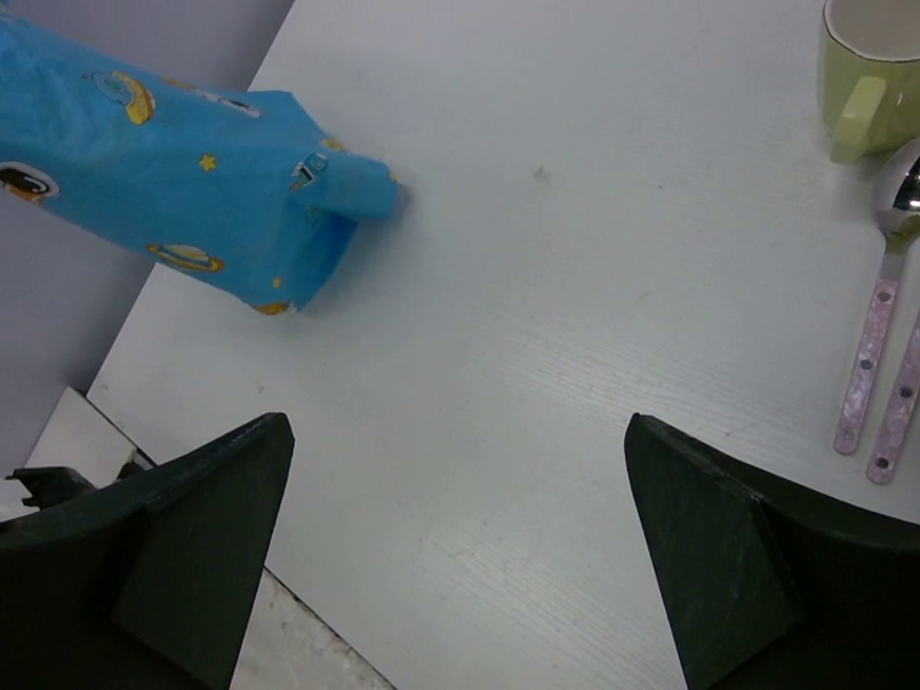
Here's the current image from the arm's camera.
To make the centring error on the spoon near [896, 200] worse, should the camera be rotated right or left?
left
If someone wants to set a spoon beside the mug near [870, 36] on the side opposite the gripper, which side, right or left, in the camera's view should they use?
right
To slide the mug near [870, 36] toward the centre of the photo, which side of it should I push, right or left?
right
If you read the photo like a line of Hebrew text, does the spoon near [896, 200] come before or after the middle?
before
